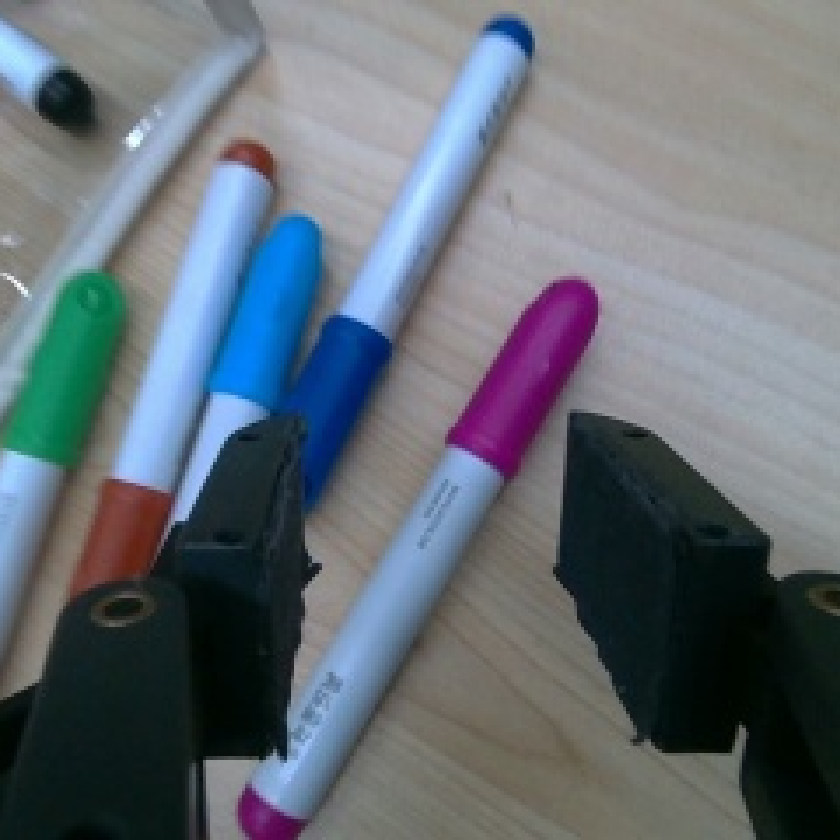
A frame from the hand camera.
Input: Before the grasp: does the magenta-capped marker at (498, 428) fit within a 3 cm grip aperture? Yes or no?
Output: Yes
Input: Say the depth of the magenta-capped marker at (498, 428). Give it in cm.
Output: Roughly 16.2 cm
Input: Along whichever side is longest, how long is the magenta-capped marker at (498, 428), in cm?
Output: Roughly 4.5 cm
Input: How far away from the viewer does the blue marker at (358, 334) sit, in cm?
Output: Roughly 17.0 cm
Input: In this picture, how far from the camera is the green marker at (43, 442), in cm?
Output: Roughly 17.3 cm
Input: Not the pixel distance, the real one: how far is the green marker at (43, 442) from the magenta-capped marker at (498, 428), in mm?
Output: Roughly 102 mm
